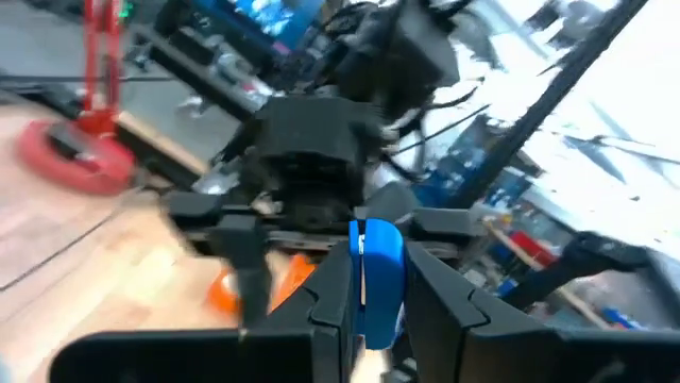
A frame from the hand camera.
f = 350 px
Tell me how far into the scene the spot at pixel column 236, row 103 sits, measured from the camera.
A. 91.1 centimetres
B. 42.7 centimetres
A
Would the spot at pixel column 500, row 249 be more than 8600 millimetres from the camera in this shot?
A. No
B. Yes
A
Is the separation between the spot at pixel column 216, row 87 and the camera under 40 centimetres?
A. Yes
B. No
B
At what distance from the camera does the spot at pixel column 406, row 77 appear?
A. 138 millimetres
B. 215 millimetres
B
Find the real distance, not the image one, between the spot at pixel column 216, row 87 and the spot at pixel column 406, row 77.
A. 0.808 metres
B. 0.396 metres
A
